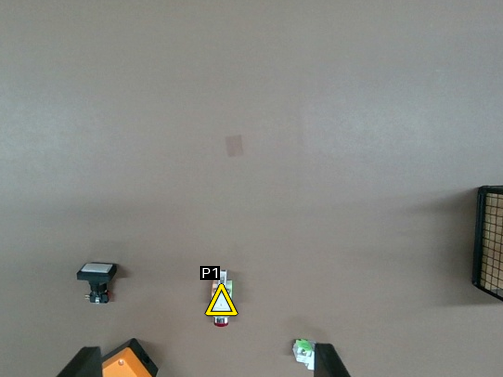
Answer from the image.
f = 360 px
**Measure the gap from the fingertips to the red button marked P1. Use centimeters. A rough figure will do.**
37 centimetres

